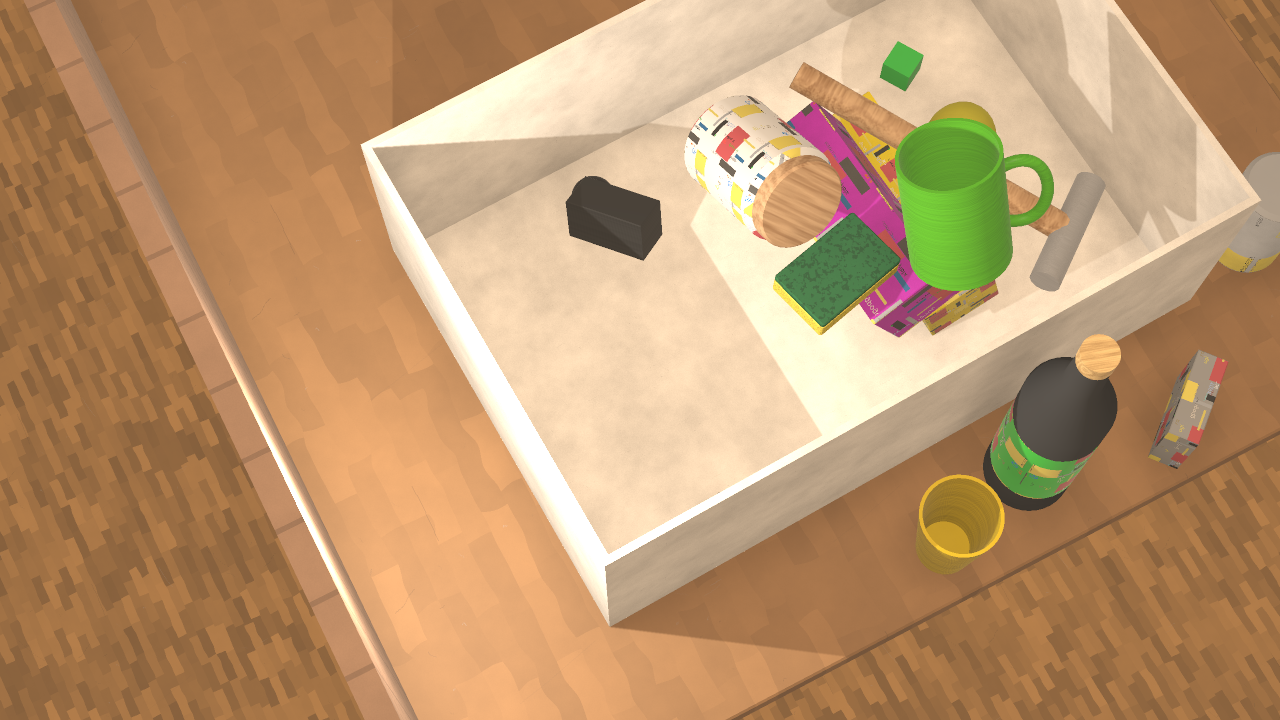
the depth at point (x=776, y=27) (feet)? Roughly is fine. Don't use digits.

six feet

Please verify whether the lens is less than 3 feet from the cube at (x=901, y=66). Reply YES or NO.

NO

Distance between the box at (x=1188, y=409) and point (x=391, y=210) please
In feet, please. Roughly is fine. Don't use digits.

two feet

What distance separates the block at (x=614, y=218) from the camera (feet)? Roughly is fine. Don't use digits.

six feet

What depth does the camera see point (x=1004, y=441) at (feet)? Roughly is fine. Don't use digits.

five feet

Estimate the distance from the camera to the bottle at (x=1054, y=426). In feet, please. Roughly is fine. Don't use digits.

five feet

